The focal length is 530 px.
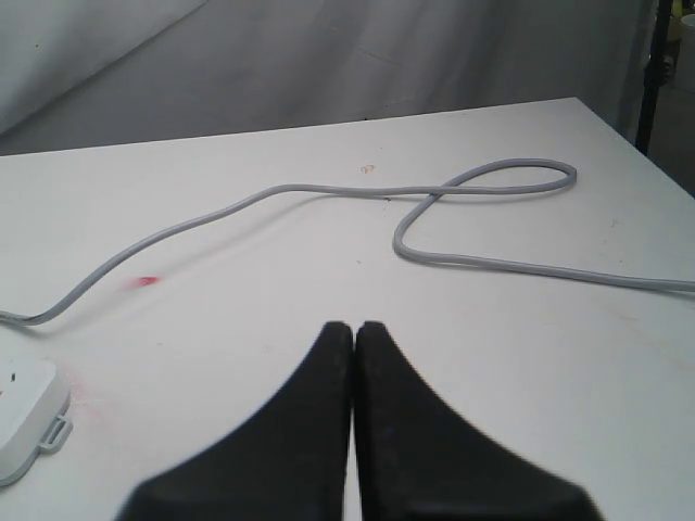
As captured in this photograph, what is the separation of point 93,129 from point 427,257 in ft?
2.31

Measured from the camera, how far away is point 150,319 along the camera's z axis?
1.277 feet

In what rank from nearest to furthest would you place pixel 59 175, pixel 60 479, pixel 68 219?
pixel 60 479, pixel 68 219, pixel 59 175

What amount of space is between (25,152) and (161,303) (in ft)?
2.17

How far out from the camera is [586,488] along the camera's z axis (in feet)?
0.86

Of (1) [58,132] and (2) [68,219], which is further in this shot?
(1) [58,132]

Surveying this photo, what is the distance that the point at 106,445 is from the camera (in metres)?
0.30

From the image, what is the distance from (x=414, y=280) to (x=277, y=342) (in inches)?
4.42

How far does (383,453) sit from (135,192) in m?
0.54

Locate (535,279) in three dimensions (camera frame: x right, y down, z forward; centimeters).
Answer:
(13.8, 3.0, 39.1)

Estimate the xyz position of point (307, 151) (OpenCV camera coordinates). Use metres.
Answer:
(-0.042, -0.097, 0.597)

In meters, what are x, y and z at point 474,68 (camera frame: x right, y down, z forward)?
(0.213, -0.283, 0.895)

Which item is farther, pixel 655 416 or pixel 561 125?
pixel 561 125

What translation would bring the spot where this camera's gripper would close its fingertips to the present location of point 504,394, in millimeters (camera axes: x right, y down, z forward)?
(90, 57, 191)

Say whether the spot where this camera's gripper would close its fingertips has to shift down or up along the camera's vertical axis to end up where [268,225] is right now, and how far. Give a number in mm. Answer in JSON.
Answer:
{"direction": "up", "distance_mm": 46}

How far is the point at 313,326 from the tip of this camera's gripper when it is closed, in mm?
252

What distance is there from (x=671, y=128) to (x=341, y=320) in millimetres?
944

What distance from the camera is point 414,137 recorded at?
0.61 metres

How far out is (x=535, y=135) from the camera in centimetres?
58.3

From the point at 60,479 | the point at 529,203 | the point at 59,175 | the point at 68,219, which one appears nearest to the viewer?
the point at 60,479

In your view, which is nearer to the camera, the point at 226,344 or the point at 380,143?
the point at 226,344

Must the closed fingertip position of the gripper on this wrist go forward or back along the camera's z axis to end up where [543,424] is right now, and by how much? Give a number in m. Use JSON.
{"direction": "forward", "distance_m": 0.173}

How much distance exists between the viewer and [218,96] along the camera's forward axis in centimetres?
88.7

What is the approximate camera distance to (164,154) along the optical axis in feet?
2.03

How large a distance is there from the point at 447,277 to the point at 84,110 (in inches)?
28.70

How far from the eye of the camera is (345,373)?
0.09 meters

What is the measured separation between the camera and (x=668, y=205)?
1.487ft
